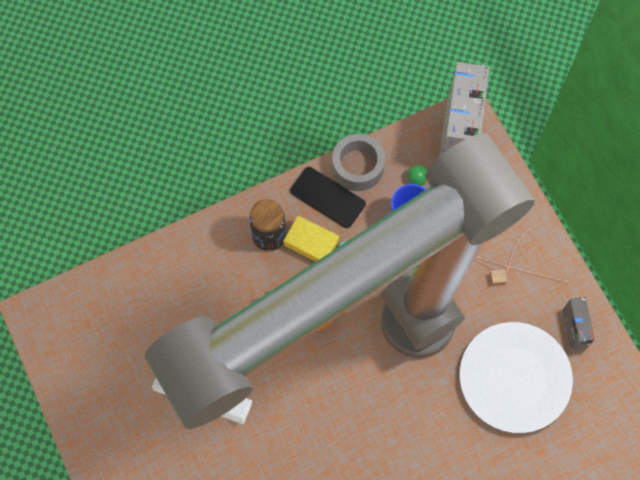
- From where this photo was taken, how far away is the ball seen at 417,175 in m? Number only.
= 2.29
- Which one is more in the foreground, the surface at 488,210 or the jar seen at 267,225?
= surface at 488,210
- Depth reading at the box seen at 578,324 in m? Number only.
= 2.15
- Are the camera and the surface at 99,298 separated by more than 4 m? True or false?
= False.
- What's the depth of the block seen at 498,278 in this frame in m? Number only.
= 2.24
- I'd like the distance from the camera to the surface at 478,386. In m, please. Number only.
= 2.18
